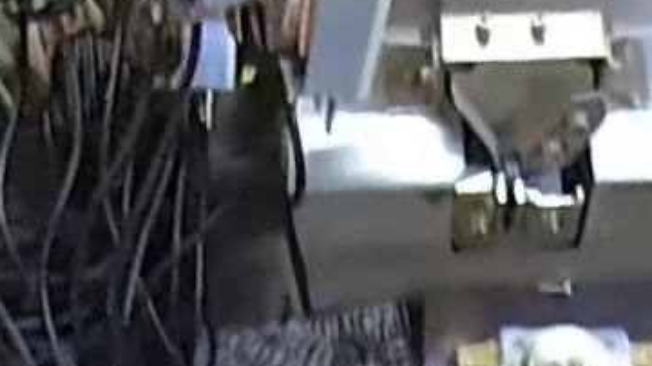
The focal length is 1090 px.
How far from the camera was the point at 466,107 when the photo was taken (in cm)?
29.4

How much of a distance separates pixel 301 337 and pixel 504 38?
0.394 feet

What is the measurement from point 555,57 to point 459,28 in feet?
0.088

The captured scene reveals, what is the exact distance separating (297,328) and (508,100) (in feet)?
0.356

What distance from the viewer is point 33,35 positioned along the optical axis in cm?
33.7

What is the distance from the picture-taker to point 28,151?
0.337m

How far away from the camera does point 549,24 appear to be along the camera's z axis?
0.292 meters

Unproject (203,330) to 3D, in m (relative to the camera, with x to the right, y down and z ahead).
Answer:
(-0.039, 0.048, 0.353)

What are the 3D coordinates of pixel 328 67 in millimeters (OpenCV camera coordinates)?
(1, -28, 270)

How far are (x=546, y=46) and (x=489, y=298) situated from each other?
0.088 meters

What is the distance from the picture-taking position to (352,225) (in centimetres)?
33.1

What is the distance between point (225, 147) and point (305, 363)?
7.5cm

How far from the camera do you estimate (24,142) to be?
0.336 m

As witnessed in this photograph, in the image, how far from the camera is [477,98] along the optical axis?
0.294 meters

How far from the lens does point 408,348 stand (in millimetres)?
335

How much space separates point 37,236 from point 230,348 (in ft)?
0.227

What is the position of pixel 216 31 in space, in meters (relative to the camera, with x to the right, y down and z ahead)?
(-0.032, -0.044, 0.328)

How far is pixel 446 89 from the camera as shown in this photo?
0.976ft
